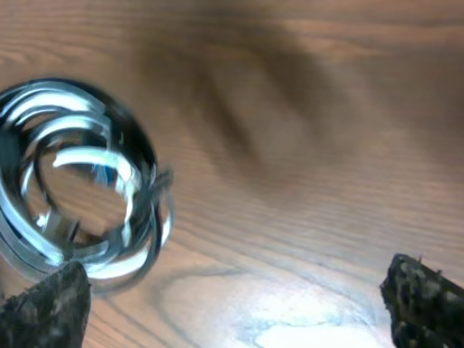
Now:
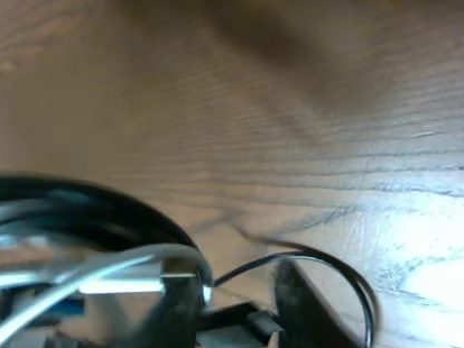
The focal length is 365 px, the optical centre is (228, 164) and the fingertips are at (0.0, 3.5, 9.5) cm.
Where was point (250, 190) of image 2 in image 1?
[179, 234]
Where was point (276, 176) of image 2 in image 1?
[201, 229]
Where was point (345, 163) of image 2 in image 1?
[252, 237]
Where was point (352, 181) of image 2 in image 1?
[251, 250]
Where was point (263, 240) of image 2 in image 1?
[172, 275]
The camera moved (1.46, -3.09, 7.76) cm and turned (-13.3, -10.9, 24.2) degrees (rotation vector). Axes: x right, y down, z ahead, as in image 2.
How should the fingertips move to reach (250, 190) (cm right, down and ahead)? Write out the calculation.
In image 1: (179, 234)
Lens distortion: small
Without the rotation = (179, 234) rotated by (13.3, 10.9, -24.2) degrees = (262, 150)
Shift in y = 150 - 190 = -40 px
Pixels from centre = 150 - 164 = -14 px
Depth = (focal length × move down - pixels from centre × move ahead) / shift = (365 × (-3.09) - (-14) × 7.76) / (-40) = (-1127.85 - (-108.64)) / (-40) = -1019.21 / (-40) = 25.5 cm
Right of the camera = (x - centre x) × depth / focal length = (250 - 228) × 25.5 / 365 = 1.5 cm
Down from the camera = (y - centre y) × depth / focal length = (190 - 164) × 25.5 / 365 = 1.8 cm
From the fingertips = (right, down, depth) - fingertips = (1.5, 1.8, 25.5) - (0.0, 3.5, 9.5) = (1.5, -1.7, 16.0) cm
Would the fingertips close on that exact spot? no
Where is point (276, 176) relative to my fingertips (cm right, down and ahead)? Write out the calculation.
In image 1: (201, 229)
Lens distortion: small
Without the rotation = (201, 229) rotated by (13.3, 10.9, -24.2) degrees = (280, 137)
Shift in y = 137 - 176 = -39 px
Pixels from centre = 137 - 164 = -27 px
Depth = (focal length × move down - pixels from centre × move ahead) / shift = (365 × (-3.09) - (-27) × 7.76) / (-39) = (-1127.85 - (-209.52)) / (-39) = -918.33 / (-39) = 23.5 cm
Right of the camera = (x - centre x) × depth / focal length = (276 - 228) × 23.5 / 365 = 3.1 cm
Down from the camera = (y - centre y) × depth / focal length = (176 - 164) × 23.5 / 365 = 0.8 cm
From the fingertips = (right, down, depth) - fingertips = (3.1, 0.8, 23.5) - (0.0, 3.5, 9.5) = (3.1, -2.7, 14.0) cm
Would the fingertips close on that exact spot? no
